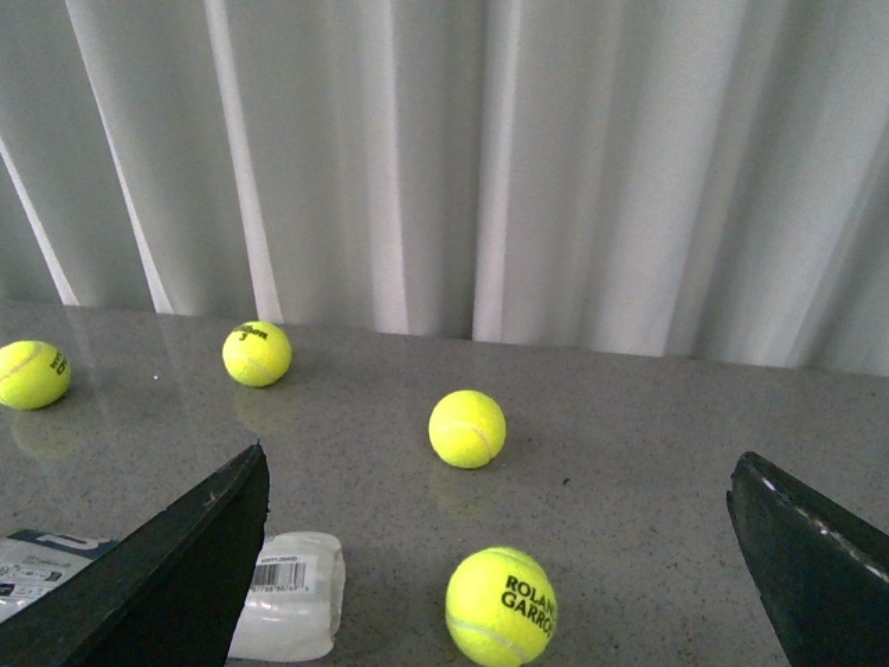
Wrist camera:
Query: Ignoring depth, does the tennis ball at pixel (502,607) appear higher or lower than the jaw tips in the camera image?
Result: lower
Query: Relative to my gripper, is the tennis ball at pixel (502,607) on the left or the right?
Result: right
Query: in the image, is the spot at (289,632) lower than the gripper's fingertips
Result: yes
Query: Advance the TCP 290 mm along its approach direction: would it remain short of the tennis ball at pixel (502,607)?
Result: no
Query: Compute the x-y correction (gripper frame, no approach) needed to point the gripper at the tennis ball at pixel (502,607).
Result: right: 23 mm, down: 213 mm
